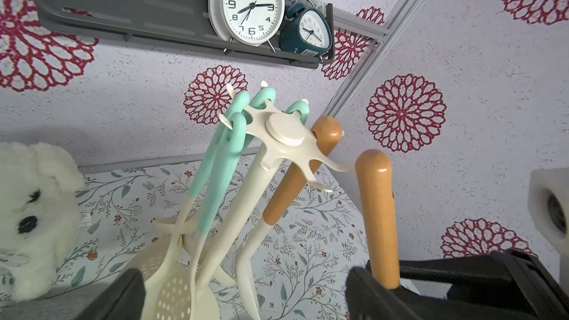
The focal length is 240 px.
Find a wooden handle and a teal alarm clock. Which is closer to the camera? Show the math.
Wooden handle: at (374, 166), depth: about 13.2 cm
Teal alarm clock: at (305, 36), depth: about 43.9 cm
Depths: 13.2 < 43.9
Closer to the camera: wooden handle
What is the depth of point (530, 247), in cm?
51.2
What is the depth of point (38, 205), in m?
0.280
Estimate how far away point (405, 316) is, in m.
0.065
